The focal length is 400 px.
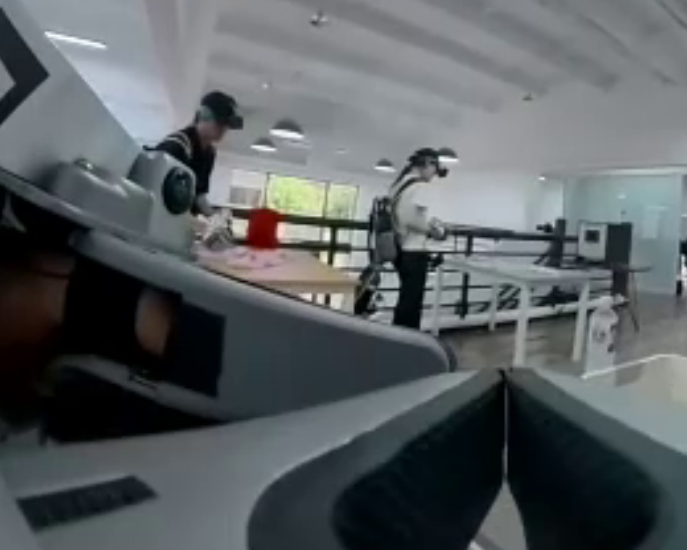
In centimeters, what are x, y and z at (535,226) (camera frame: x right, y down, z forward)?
(263.4, -61.8, 512.3)

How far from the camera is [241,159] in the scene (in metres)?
6.584

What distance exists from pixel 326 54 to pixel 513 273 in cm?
463.2

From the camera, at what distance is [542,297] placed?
207.13 inches

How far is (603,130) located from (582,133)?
1.199 feet

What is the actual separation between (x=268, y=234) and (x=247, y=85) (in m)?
4.333

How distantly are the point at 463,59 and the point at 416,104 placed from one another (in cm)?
147.6

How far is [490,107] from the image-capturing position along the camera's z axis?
5832 mm

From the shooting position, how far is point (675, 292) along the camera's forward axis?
419.7 centimetres

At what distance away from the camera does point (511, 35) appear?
3.991 meters

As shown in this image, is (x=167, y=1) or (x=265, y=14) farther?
(x=265, y=14)

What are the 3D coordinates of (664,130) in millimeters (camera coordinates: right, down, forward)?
(4327, -1869, 3987)

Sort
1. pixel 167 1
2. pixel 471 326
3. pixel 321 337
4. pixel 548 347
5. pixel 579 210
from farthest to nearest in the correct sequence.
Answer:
pixel 579 210 → pixel 471 326 → pixel 548 347 → pixel 167 1 → pixel 321 337

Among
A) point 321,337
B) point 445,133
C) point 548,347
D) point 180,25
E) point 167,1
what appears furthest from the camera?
point 445,133

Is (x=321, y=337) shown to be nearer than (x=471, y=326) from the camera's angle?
Yes

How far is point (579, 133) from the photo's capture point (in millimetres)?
5136

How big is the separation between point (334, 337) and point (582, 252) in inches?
183.53

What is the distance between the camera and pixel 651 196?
435.6 centimetres

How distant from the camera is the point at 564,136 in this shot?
5.345 metres

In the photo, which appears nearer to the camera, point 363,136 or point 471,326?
point 471,326

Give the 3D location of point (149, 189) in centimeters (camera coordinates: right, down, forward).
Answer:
(-7.1, -2.8, 14.8)

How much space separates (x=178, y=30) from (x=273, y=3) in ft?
8.303

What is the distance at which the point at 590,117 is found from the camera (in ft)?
16.285
